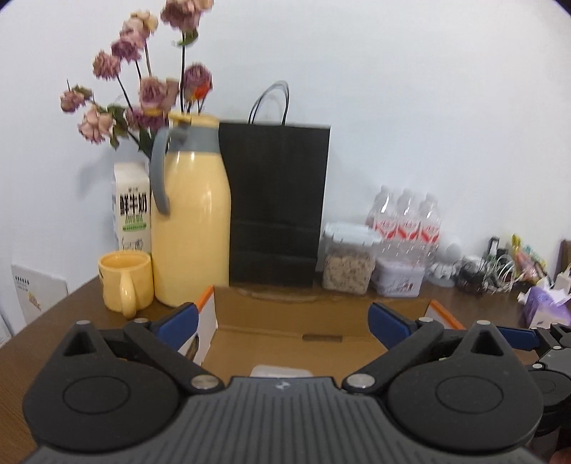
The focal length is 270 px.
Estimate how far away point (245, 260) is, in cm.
54.1
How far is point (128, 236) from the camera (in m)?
0.465
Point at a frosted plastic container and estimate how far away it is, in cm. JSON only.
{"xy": [352, 245], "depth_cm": 51.1}
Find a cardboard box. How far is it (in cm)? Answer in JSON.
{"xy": [316, 331], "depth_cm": 36.6}
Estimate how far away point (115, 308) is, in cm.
36.0
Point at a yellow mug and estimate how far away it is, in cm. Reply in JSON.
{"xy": [125, 273], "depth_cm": 34.4}
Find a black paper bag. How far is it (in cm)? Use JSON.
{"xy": [276, 166], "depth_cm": 50.3}
